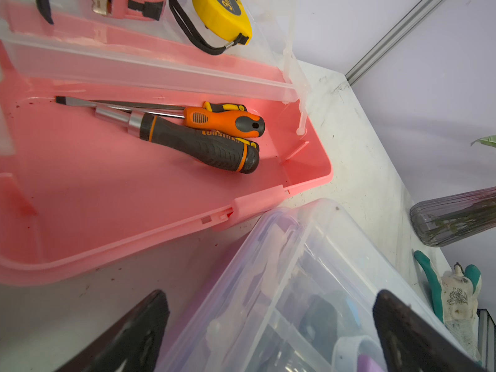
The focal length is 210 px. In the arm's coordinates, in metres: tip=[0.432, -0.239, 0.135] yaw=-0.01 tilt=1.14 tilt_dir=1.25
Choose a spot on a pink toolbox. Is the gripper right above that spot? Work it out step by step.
Pink toolbox: pixel (89, 194)
Spot straight below the gripper: (200, 313)
Error right in the image ≈ -0.101 m
Error up in the image ≈ 0.071 m
Image right, in the arm's axes = (cos(yaw), sin(yaw)) = (cos(-0.01), sin(-0.01)) = (1.000, -0.010)
Image up, in the arm's axes = (-sin(yaw), cos(yaw)) = (0.010, 1.000)
Move = error right × image right + error up × image up = -0.101 × (1.000, -0.010) + 0.071 × (0.010, 1.000) = (-0.100, 0.072) m
New position = tip + move = (0.432, -0.239) + (-0.100, 0.072) = (0.332, -0.167) m
Distance to move = √((-0.100)² + 0.072²) = 0.123 m
Lined up (within 0.02 m)? 0.123 ≥ 0.02, so no
